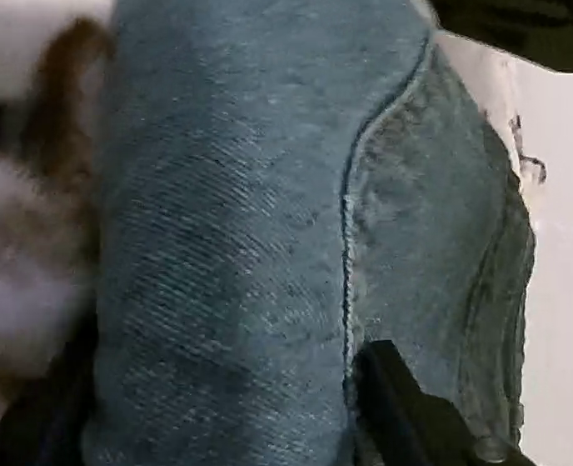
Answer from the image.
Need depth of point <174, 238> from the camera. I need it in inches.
approx. 3.7 in

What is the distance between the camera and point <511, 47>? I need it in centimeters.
approx. 18.2 cm

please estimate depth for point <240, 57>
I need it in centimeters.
approx. 10.6 cm

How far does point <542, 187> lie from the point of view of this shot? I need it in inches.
approx. 24.2 in

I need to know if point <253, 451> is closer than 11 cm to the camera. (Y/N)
Y

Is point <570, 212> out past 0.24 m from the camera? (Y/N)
Y

